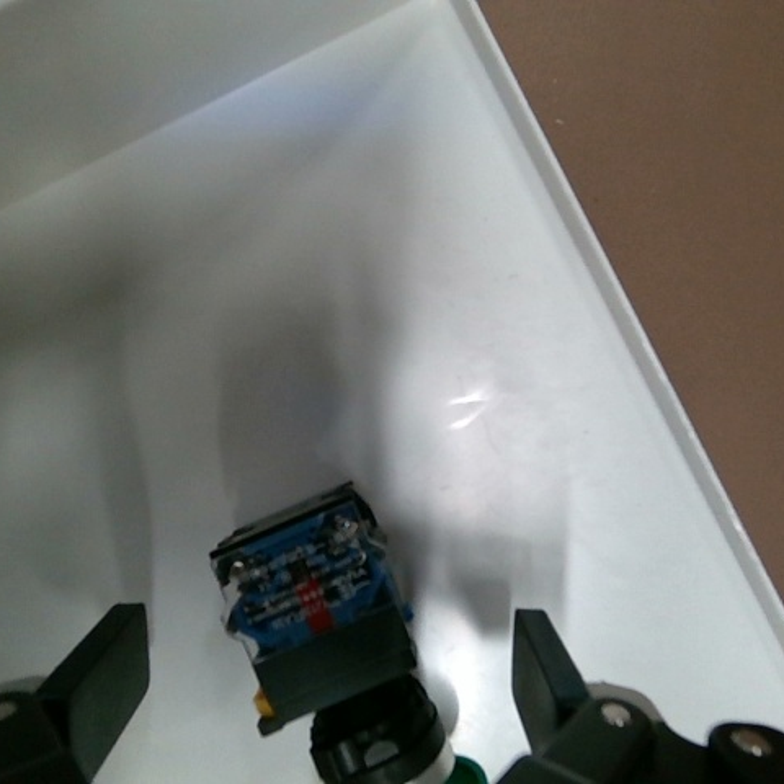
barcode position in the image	No barcode in view
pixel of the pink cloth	Can't see any pink cloth
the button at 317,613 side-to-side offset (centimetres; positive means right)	-0.2
